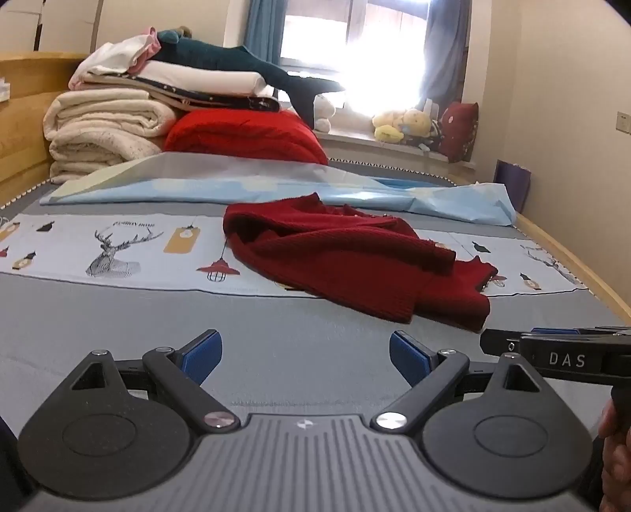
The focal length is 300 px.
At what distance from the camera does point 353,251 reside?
0.51m

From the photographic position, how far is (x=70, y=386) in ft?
0.20

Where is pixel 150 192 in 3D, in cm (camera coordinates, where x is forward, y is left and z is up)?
(78.0, 47.5, 21.4)

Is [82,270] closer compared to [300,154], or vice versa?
[82,270]

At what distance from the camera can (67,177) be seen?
833 millimetres

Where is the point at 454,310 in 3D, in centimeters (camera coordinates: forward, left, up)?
(43.9, -24.3, -8.0)

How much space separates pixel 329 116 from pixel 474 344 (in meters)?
1.40

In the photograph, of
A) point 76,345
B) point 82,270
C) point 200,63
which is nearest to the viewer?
point 76,345

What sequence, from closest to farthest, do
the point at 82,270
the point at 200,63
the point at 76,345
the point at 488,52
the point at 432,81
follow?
the point at 76,345 < the point at 82,270 < the point at 200,63 < the point at 488,52 < the point at 432,81

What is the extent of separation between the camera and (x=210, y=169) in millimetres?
899

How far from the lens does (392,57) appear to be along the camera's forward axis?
185.4cm

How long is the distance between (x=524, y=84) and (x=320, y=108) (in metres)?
1.26

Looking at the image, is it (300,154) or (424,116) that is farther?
(424,116)

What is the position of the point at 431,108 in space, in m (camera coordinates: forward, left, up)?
(1.708, -0.859, 1.076)

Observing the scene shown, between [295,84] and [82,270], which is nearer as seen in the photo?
[82,270]

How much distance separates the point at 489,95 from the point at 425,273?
1506 mm

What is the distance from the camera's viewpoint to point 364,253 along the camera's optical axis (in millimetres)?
508

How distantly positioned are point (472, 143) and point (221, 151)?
54.90 inches

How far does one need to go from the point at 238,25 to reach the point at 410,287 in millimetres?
1797

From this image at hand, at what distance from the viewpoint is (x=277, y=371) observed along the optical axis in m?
0.34

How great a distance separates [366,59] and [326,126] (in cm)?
108.7

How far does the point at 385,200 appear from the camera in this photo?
888 mm

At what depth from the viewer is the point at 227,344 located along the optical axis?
368 mm
